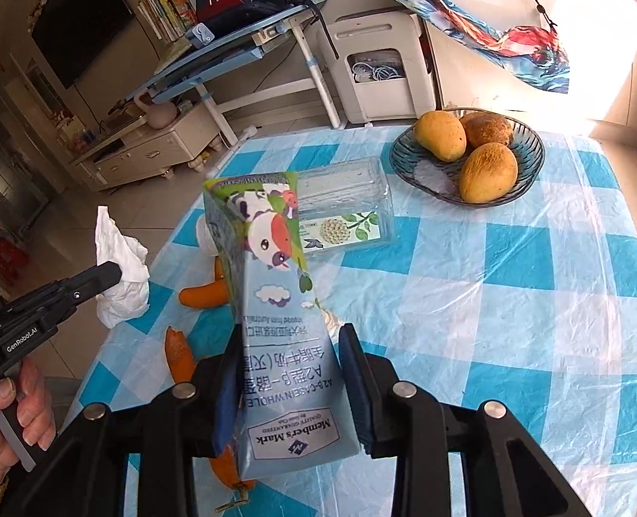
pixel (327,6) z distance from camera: 90.6 cm
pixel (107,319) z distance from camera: 19.9 cm
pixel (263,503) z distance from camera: 13.8 cm
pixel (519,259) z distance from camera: 18.2 cm
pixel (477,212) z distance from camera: 22.1 cm
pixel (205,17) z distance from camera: 67.9 cm
